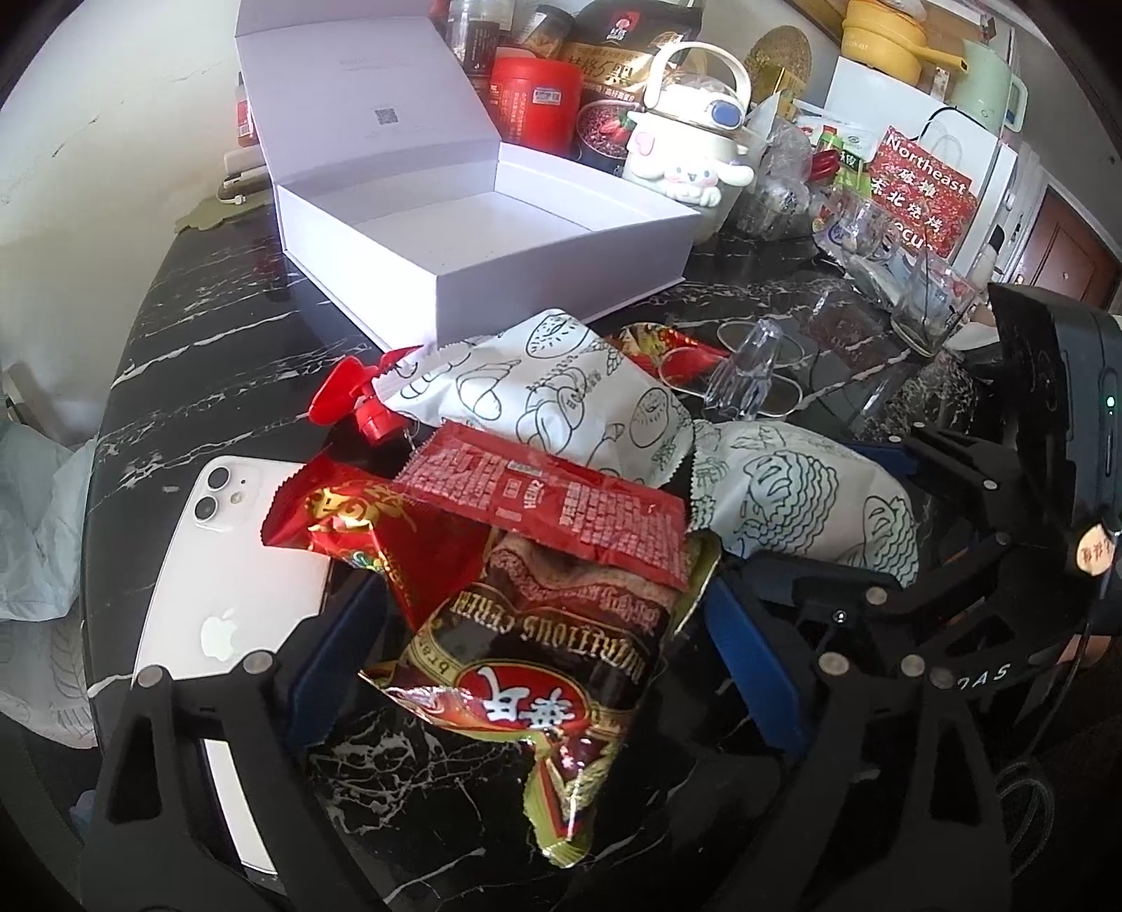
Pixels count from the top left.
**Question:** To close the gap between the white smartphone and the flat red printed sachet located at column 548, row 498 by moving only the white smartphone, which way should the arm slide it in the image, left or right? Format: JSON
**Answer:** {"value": "right"}

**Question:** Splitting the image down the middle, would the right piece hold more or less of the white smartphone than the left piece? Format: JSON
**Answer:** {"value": "less"}

